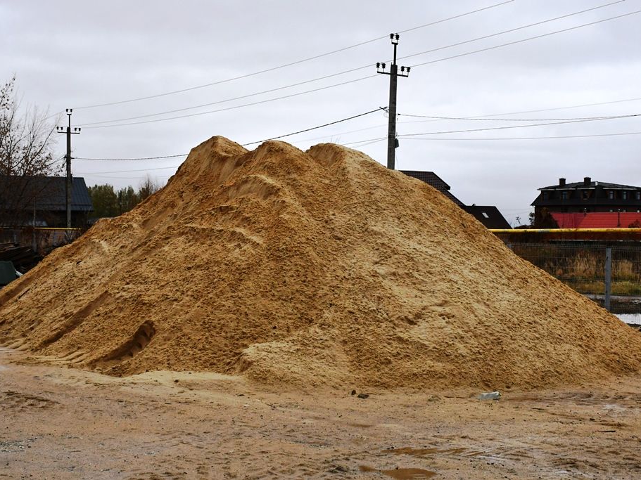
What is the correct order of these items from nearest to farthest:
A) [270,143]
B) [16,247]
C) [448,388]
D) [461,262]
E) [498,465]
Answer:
[498,465] → [448,388] → [461,262] → [270,143] → [16,247]

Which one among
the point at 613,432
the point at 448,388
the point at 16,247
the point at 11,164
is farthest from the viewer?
the point at 11,164

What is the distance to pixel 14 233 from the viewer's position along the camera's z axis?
3041 centimetres

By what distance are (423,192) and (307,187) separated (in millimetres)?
2054

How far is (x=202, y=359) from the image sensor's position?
8.69 meters

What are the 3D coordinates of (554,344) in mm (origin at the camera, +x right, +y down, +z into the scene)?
(2874, 1290, 9123)

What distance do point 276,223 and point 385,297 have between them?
2194mm

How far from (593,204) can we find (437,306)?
248ft

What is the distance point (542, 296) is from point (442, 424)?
427 cm

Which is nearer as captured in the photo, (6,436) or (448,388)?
(6,436)

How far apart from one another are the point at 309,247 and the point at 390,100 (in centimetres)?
1715

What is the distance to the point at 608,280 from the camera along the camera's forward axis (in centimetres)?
1436

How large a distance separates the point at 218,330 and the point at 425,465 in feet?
14.0

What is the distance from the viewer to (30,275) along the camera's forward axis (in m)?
15.3

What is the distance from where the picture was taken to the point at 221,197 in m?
12.2

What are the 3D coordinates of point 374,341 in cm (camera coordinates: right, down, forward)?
(64, 119, 869)

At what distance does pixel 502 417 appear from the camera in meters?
6.96

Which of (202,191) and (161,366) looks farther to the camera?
(202,191)

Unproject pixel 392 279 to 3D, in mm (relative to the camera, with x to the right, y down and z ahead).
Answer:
(954, 519, 9737)

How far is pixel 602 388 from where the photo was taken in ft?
27.6

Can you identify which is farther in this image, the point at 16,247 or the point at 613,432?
the point at 16,247

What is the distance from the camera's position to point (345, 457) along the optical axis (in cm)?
553

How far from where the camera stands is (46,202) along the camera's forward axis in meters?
47.8
